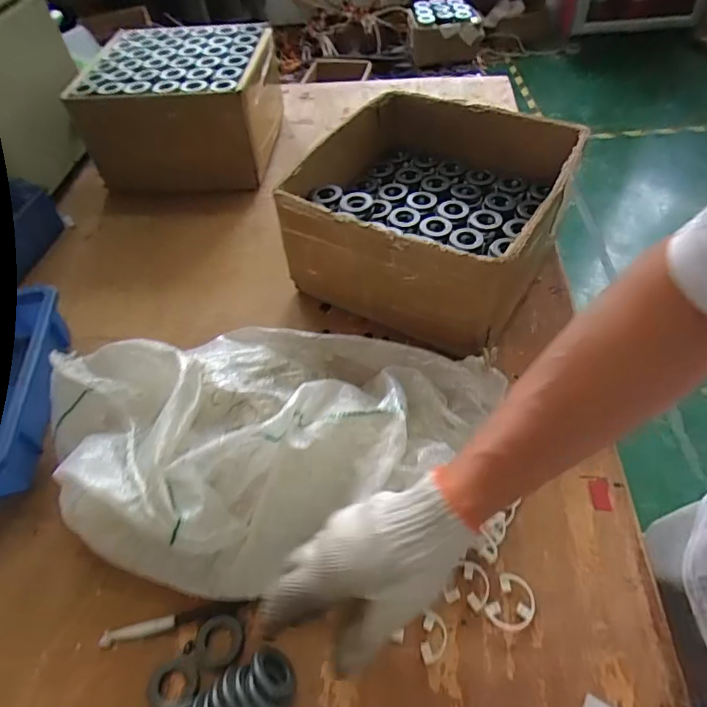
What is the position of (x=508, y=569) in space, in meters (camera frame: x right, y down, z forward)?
(0.152, 0.211, 0.484)

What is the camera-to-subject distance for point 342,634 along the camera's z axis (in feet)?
1.061

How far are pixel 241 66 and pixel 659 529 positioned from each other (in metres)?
0.972

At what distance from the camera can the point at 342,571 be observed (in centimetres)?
32.2

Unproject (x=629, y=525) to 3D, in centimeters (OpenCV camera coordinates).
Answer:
(28.2, 17.5, 50.6)

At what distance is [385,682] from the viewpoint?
433 mm

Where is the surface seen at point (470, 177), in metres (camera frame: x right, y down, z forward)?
(0.179, -0.269, 0.755)

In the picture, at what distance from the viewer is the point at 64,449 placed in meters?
0.573

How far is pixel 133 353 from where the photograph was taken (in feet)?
1.981

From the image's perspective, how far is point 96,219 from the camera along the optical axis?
91.8cm

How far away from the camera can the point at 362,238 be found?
57.4 cm

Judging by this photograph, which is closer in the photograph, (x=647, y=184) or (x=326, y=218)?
(x=326, y=218)

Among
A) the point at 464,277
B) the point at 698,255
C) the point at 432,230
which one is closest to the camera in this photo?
the point at 698,255

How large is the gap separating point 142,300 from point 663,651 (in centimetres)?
78.5

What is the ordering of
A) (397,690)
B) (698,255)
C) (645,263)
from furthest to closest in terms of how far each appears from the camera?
1. (397,690)
2. (645,263)
3. (698,255)

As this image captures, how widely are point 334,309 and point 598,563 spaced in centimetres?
45.1

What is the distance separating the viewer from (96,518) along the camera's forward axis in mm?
480

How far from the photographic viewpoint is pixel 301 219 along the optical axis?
0.614 m

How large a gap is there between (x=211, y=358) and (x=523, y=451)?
426mm

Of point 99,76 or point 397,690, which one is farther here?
point 99,76

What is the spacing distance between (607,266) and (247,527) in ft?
6.005

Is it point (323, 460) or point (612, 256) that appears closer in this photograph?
point (323, 460)

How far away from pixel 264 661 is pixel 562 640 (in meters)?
0.265
